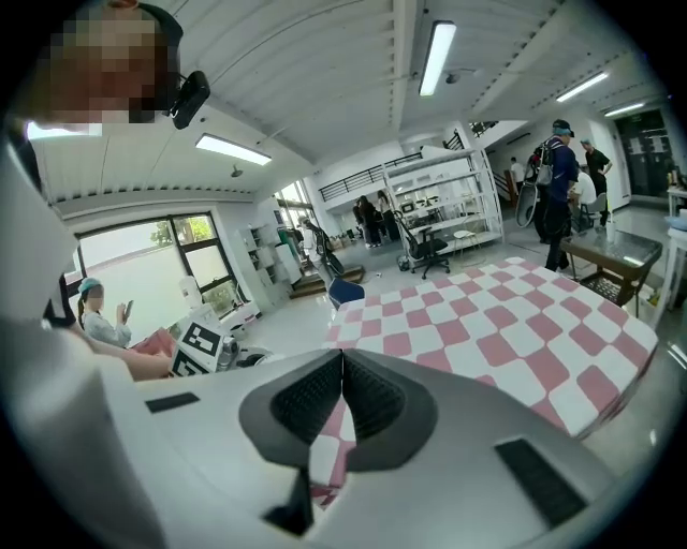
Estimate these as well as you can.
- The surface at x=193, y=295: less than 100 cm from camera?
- No
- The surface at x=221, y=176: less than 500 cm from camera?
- Yes
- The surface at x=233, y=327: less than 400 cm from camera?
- Yes
